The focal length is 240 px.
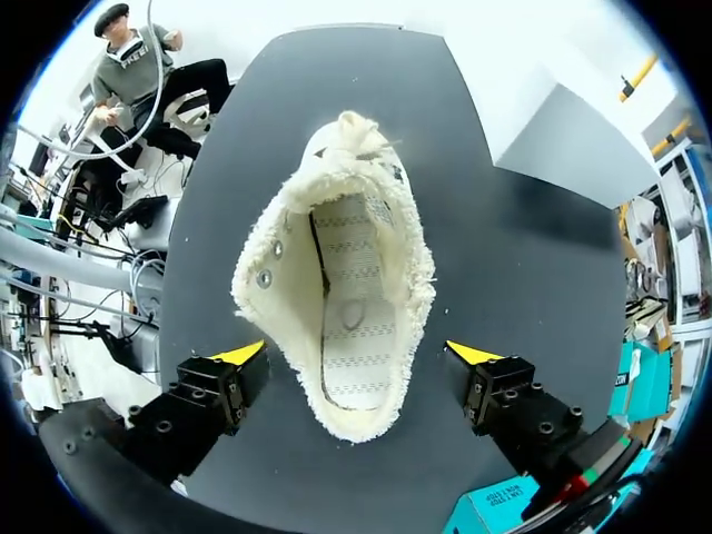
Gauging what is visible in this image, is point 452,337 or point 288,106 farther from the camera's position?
point 288,106

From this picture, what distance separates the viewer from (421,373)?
0.608ft

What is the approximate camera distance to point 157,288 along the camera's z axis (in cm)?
67.4

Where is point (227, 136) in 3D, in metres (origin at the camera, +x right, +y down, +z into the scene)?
(-0.173, -0.170, 0.241)

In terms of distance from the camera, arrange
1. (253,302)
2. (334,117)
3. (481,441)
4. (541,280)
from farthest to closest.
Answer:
1. (334,117)
2. (541,280)
3. (481,441)
4. (253,302)

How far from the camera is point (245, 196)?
22.0 centimetres

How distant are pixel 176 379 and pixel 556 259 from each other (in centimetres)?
46.3

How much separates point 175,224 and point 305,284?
206 mm

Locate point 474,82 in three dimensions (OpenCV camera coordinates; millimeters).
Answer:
(168, -263, 231)

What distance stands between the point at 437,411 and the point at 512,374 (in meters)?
0.149

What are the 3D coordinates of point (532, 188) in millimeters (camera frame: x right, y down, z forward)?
(213, -93, 217)

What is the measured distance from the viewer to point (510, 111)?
0.552 ft

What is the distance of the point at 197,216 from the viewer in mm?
219

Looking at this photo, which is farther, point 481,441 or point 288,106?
point 288,106

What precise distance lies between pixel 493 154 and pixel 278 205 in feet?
0.808

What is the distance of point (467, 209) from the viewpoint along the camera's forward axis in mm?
213

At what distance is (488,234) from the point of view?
208 mm

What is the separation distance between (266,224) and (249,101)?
0.280 metres

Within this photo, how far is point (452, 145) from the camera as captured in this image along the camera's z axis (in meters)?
0.228

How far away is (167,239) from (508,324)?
1.007 metres

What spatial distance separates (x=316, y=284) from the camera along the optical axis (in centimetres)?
17.9

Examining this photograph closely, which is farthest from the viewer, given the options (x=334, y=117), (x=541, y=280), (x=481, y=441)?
(x=334, y=117)

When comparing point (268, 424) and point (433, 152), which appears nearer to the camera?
point (268, 424)
